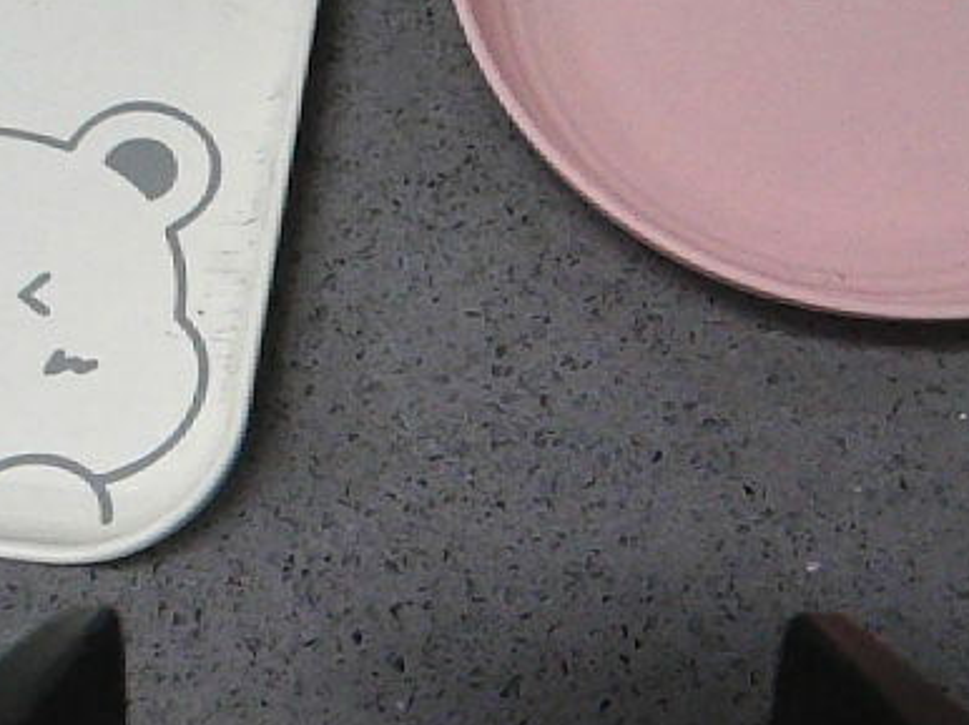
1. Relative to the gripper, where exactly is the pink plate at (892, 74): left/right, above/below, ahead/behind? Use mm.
107 millimeters right, 34 millimeters up and 208 millimeters forward from the fingertips.
